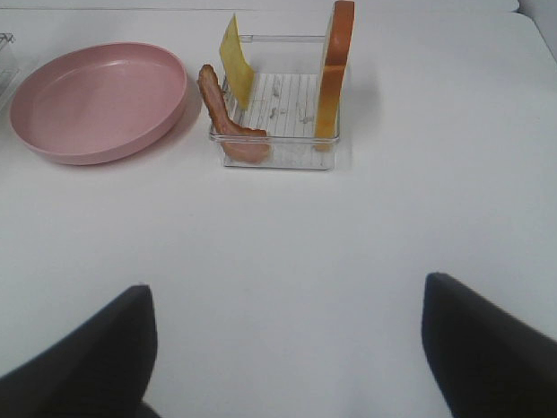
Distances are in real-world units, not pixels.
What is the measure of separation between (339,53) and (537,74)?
311 mm

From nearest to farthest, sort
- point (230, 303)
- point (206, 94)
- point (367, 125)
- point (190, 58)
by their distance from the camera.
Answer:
point (230, 303)
point (206, 94)
point (367, 125)
point (190, 58)

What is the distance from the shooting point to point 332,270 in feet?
1.310

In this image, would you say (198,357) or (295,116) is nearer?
(198,357)

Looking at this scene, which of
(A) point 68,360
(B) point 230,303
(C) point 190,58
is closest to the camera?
(A) point 68,360

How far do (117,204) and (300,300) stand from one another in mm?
213

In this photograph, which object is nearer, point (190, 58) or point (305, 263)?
point (305, 263)

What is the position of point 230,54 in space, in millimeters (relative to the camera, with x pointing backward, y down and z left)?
(-505, -176, 55)

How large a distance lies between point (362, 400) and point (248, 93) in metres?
0.372

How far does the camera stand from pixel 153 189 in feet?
1.539

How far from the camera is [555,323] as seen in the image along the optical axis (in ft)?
1.185

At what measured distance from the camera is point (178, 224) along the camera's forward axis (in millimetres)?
439

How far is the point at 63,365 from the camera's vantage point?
0.081 meters

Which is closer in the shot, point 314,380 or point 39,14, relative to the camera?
point 314,380

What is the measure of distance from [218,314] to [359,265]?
13.0cm

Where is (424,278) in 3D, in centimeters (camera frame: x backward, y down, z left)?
(-39.0, 6.0, -12.6)

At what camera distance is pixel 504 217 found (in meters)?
0.427

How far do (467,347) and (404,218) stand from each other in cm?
34.5

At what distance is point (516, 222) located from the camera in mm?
424

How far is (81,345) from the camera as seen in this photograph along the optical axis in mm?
87

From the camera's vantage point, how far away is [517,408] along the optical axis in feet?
0.258

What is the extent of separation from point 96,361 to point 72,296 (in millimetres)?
344

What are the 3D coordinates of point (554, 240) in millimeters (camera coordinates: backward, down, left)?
(-409, 29, -250)
